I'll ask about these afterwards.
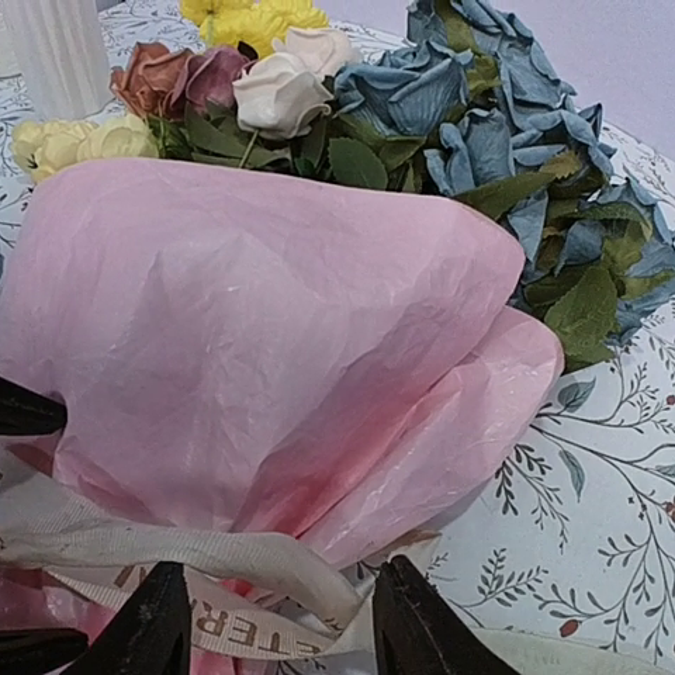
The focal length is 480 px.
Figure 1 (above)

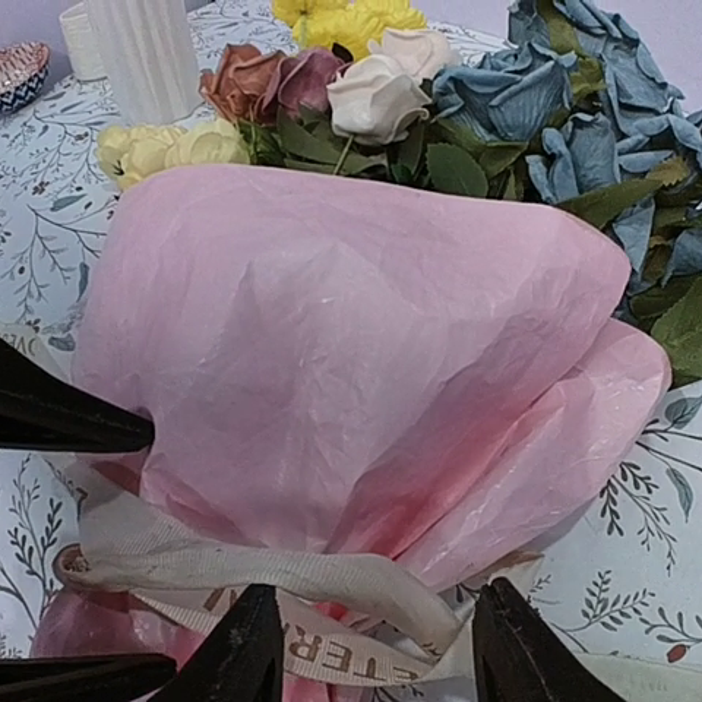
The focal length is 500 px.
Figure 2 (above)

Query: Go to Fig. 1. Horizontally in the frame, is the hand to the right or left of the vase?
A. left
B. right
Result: B.
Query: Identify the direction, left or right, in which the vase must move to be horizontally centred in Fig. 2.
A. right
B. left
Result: A.
